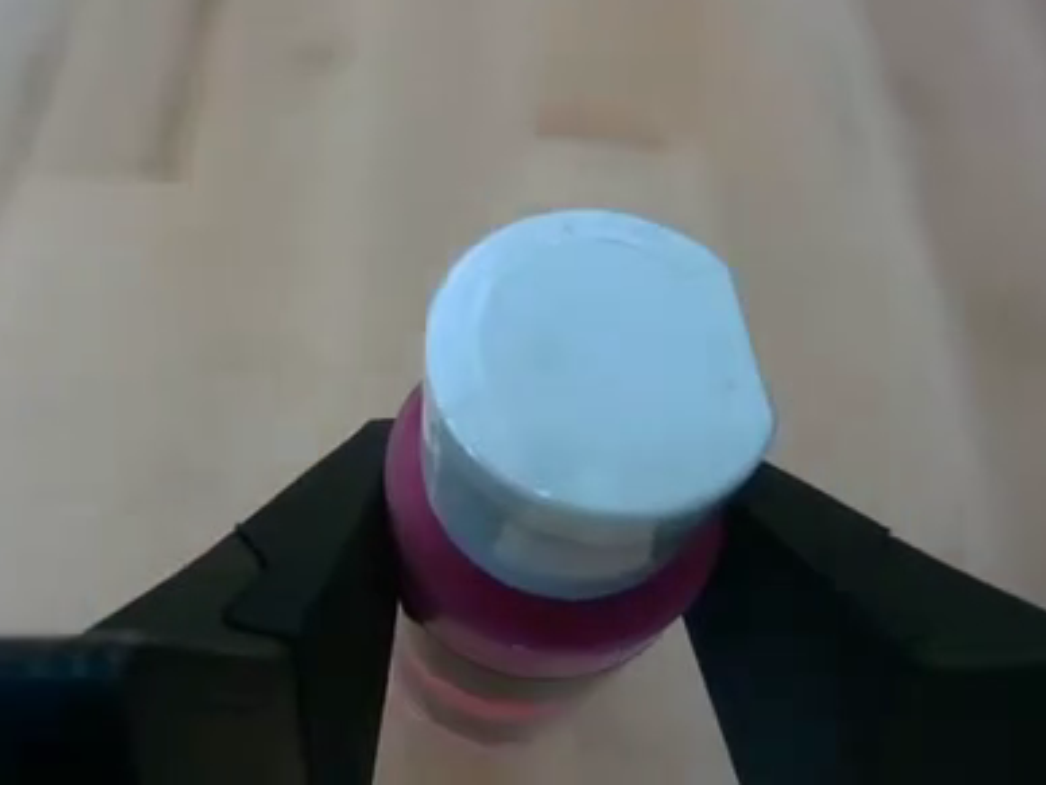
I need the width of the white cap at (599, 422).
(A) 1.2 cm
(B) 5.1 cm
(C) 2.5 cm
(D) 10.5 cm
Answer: (C)
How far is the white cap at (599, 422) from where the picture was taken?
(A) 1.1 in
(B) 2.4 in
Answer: (B)
